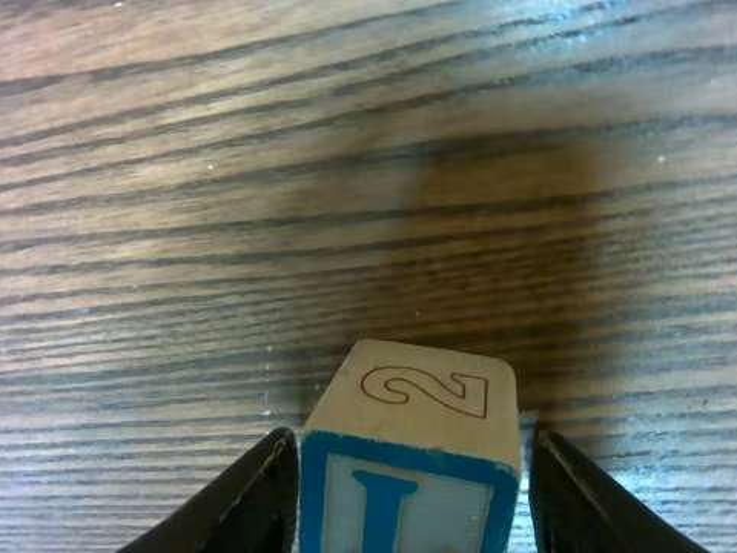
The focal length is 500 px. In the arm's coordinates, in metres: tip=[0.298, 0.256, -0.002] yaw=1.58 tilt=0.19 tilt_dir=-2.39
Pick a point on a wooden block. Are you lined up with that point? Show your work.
Wooden block: at (413, 403)
Spot straight below the gripper: (410, 457)
Gap right in the image ≈ 0.002 m
Gap up in the image ≈ 0.020 m
Image right, in the arm's axes = (cos(yaw), sin(yaw)) = (cos(1.58), sin(1.58)) = (-0.009, 1.000)
Image up, in the arm's axes = (-sin(yaw), cos(yaw)) = (-1.000, -0.009)
Move = gap right * image right + gap up * image up = 0.002 * (-0.009, 1.000) + 0.020 * (-1.000, -0.009) = (-0.020, 0.002) m
Target = tip + move = (0.298, 0.256) + (-0.020, 0.002) = (0.278, 0.258) m
Distance to move = sqrt((-0.020)^2 + 0.002^2) = 0.02010 m
Lined up (within 0.02 m)? 0.02010 >= 0.02, so no
